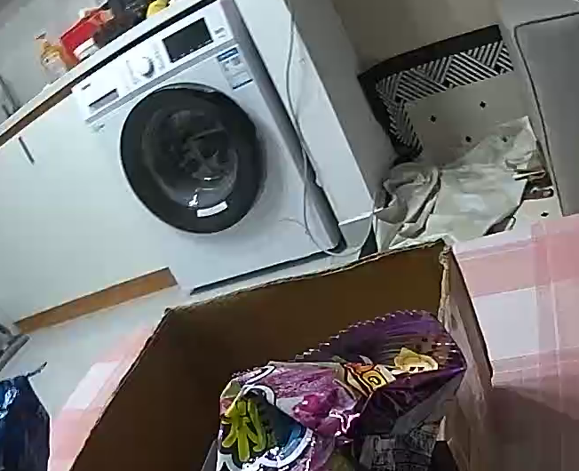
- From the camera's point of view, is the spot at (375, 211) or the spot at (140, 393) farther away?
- The spot at (375, 211)
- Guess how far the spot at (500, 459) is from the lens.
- 0.30 metres
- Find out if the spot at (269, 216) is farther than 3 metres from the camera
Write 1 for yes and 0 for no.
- 0
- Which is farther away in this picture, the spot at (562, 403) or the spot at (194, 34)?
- The spot at (194, 34)
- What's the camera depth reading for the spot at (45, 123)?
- 2.18 metres
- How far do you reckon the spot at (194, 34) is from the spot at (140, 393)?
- 1.60 metres
